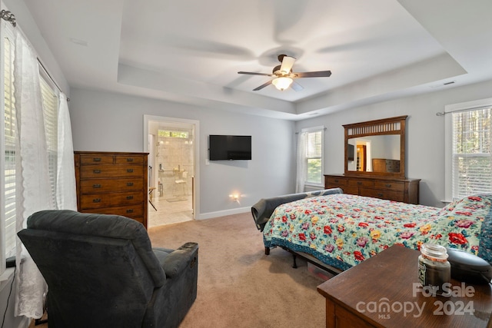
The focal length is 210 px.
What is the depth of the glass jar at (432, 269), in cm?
79.1
